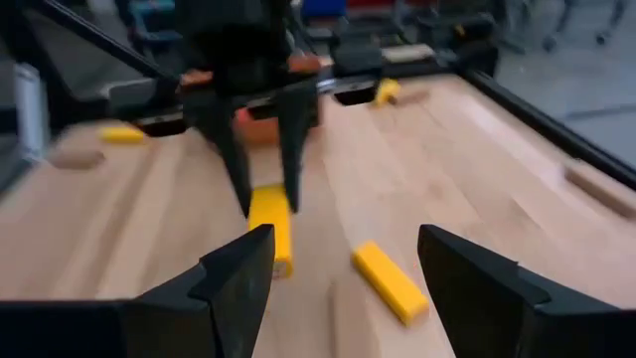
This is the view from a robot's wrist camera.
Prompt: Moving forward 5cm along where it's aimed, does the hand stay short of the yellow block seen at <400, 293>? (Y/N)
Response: Y

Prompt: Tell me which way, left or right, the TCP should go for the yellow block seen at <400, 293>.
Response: right

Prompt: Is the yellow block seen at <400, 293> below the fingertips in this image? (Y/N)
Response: Y

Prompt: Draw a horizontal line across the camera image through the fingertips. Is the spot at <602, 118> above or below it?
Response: above

